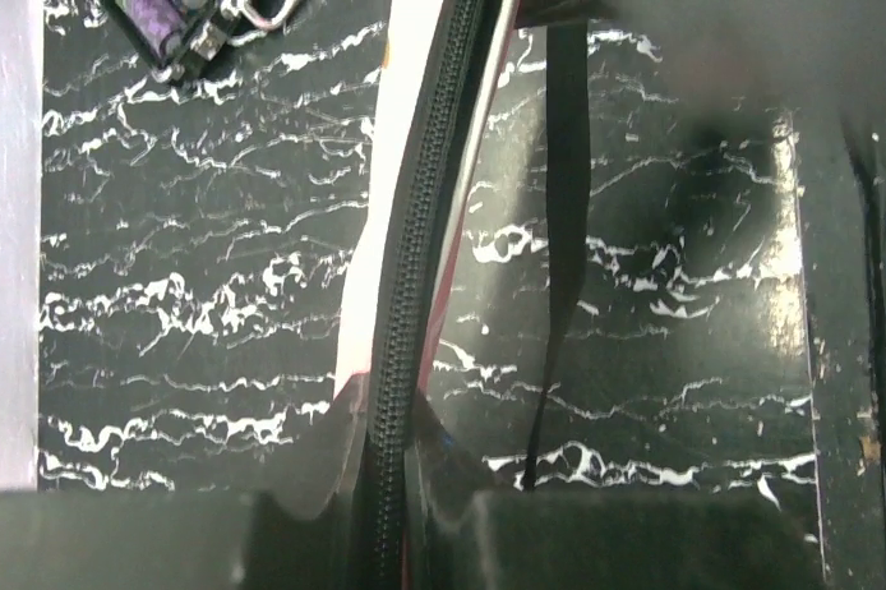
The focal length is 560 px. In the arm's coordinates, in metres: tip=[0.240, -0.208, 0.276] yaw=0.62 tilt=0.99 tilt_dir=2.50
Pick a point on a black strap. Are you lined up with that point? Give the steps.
Black strap: pixel (568, 37)
Going straight down, the gripper lands at: (549, 353)
Gap right in the image ≈ 0.015 m
Gap up in the image ≈ 0.221 m
Image right, in the arm's axes = (cos(yaw), sin(yaw)) = (cos(0.62), sin(0.62)) = (0.814, 0.581)
Image up, in the arm's axes = (-sin(yaw), cos(yaw)) = (-0.581, 0.814)
Move = gap right × image right + gap up × image up = 0.015 × (0.814, 0.581) + 0.221 × (-0.581, 0.814) = (-0.116, 0.189) m
Target = tip + move = (0.240, -0.208) + (-0.116, 0.189) = (0.124, -0.019) m
Distance to move = √((-0.116)² + 0.189²) = 0.222 m
Lined up (within 0.02 m)? 0.222 ≥ 0.02, so no
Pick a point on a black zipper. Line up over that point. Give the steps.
Black zipper: pixel (462, 41)
Going straight down, the gripper lands at: (549, 353)
Gap right in the image ≈ 0.034 m (as if seen from straight overhead; perspective puts the point's pixel left of the landing spot)
Gap up in the image ≈ 0.065 m
Image right, in the arm's axes = (cos(yaw), sin(yaw)) = (cos(0.62), sin(0.62)) = (0.814, 0.581)
Image up, in the arm's axes = (-sin(yaw), cos(yaw)) = (-0.581, 0.814)
Move = gap right × image right + gap up × image up = 0.034 × (0.814, 0.581) + 0.065 × (-0.581, 0.814) = (-0.010, 0.073) m
Target = tip + move = (0.240, -0.208) + (-0.010, 0.073) = (0.230, -0.135) m
Distance to move = √((-0.010)² + 0.073²) = 0.074 m
Lined up already (within 0.02 m)? 0.074 ≥ 0.02, so no
